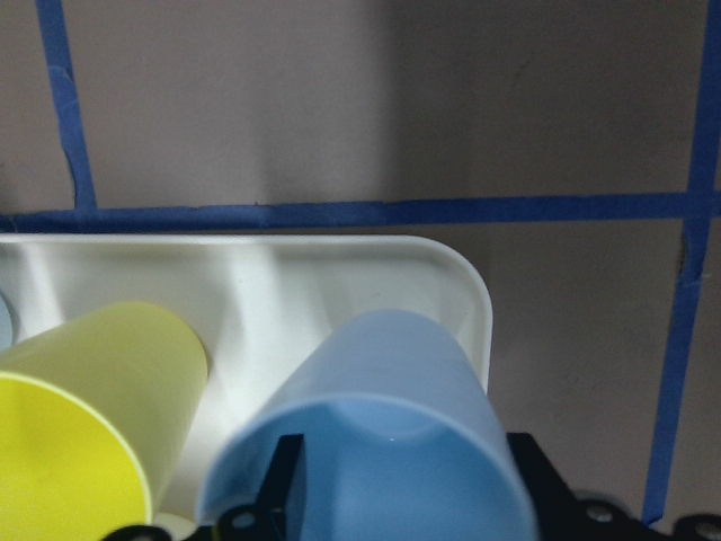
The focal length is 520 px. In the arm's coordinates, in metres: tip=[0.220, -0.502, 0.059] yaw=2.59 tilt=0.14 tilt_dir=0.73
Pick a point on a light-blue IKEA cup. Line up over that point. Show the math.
Light-blue IKEA cup: at (409, 461)
Where the gripper would land: (401, 399)
Error right in the image ≈ 0.002 m
Error up in the image ≈ -0.015 m
Image right, in the arm's axes = (cos(yaw), sin(yaw)) = (cos(2.59), sin(2.59)) = (-0.852, 0.524)
Image up, in the arm's axes = (-sin(yaw), cos(yaw)) = (-0.524, -0.852)
Move = error right × image right + error up × image up = 0.002 × (-0.852, 0.524) + (-0.015) × (-0.524, -0.852) = (0.006, 0.014) m
New position = tip + move = (0.220, -0.502) + (0.006, 0.014) = (0.226, -0.488) m
Distance to move = √(0.006² + 0.014²) = 0.015 m
Lined up before moving (within 0.02 m)? 0.015 < 0.02, so yes
